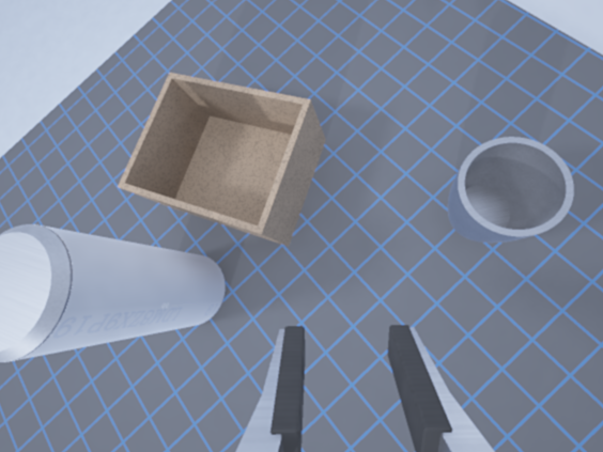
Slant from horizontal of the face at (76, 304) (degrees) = 90
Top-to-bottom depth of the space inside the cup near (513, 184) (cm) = 5.6
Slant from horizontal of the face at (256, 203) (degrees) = 0
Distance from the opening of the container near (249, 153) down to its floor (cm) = 5.3
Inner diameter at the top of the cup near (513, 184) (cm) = 4.6
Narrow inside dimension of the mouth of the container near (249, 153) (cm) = 8.3
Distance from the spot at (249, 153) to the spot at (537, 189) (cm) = 20.3
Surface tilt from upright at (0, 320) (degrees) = 90
